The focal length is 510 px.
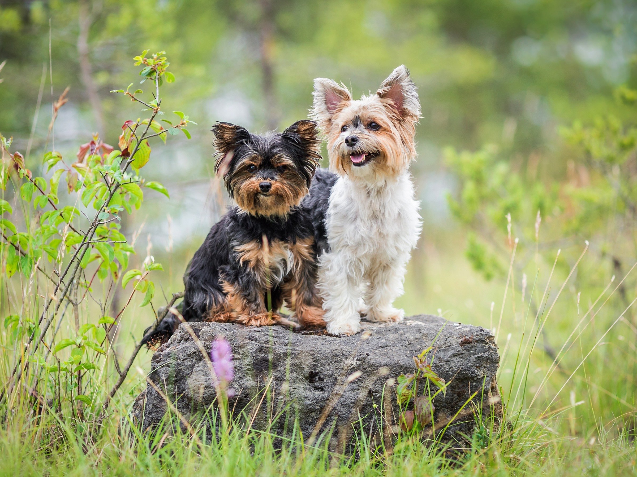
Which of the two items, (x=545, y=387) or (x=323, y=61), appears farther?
(x=323, y=61)

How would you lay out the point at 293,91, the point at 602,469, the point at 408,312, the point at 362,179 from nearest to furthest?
the point at 602,469, the point at 362,179, the point at 408,312, the point at 293,91

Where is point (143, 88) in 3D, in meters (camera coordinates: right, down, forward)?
(-3.31, -2.85, 9.57)

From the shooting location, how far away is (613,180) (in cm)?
609

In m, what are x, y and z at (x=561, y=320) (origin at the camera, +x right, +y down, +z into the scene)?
(3.11, 1.05, 6.74)

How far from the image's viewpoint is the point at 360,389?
3.25 meters

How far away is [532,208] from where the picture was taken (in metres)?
6.75

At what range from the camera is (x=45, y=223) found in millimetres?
4225

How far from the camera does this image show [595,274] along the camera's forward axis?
7021 mm

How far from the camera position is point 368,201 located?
12.5 feet

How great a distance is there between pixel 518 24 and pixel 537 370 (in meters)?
13.4

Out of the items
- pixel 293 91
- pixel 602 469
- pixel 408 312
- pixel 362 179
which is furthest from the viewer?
pixel 293 91

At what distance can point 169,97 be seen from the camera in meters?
8.66

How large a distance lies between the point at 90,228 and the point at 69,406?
1201 millimetres

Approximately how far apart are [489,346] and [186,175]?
337 inches

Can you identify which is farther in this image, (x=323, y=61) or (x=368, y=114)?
(x=323, y=61)

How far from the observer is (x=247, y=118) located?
1176 cm

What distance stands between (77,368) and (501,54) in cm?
1619

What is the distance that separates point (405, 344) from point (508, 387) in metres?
2.49

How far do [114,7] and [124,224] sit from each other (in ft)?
12.5

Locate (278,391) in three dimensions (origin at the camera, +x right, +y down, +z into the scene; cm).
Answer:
(-26, 97, 326)

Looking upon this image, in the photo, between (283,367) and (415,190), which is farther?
(415,190)

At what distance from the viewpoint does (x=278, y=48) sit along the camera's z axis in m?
11.0
